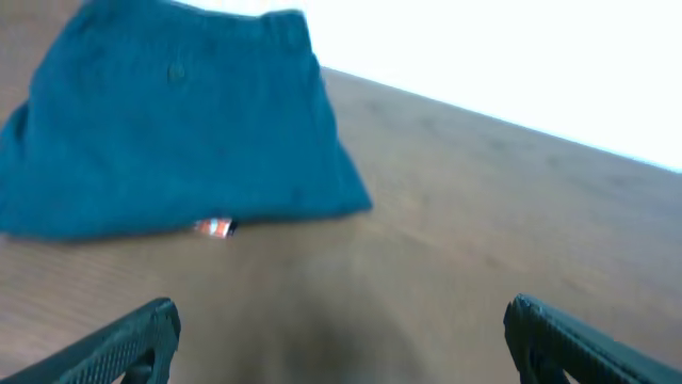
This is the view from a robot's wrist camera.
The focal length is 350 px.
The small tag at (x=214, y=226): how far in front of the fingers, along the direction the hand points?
About 17.9 centimeters.
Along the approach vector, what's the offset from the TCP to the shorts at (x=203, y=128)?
The shorts at (x=203, y=128): 21.3 centimeters.
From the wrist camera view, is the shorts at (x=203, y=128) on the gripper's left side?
Yep.
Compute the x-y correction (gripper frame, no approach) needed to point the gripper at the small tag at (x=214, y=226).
Aligning the claw with the small tag at (x=214, y=226) in the tool frame takes 10.9 centimeters left and 8.2 centimeters down.
